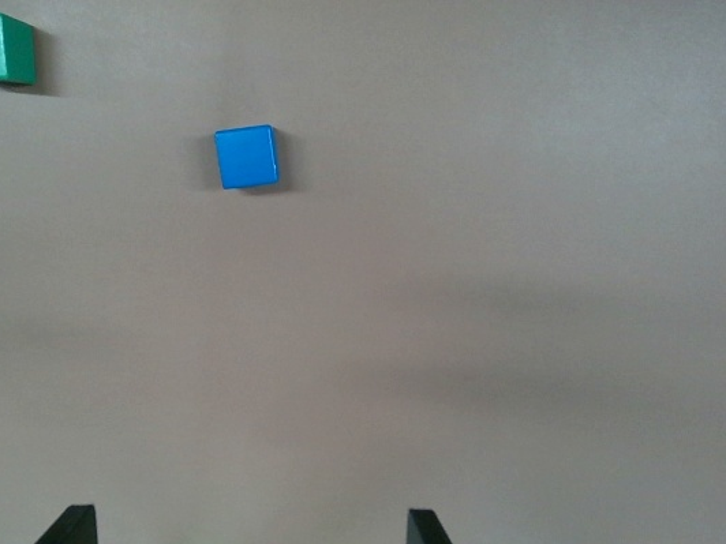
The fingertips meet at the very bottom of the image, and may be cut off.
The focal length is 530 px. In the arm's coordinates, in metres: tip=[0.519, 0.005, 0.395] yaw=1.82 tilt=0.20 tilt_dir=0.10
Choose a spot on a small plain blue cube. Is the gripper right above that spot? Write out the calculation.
Small plain blue cube: at (244, 149)
Where the gripper would land: (289, 267)
Gap right in the image ≈ -0.037 m
Gap up in the image ≈ 0.115 m
Image right, in the arm's axes = (cos(yaw), sin(yaw)) = (cos(1.82), sin(1.82)) = (-0.247, 0.969)
Image up, in the arm's axes = (-sin(yaw), cos(yaw)) = (-0.969, -0.247)
Move = gap right × image right + gap up × image up = -0.037 × (-0.247, 0.969) + 0.115 × (-0.969, -0.247) = (-0.102, -0.064) m
Goal = tip + move = (0.519, 0.005) + (-0.102, -0.064) = (0.417, -0.059) m
Distance to move = √((-0.102)² + (-0.064)²) = 0.120 m
Lined up (within 0.02 m)? 0.120 ≥ 0.02, so no
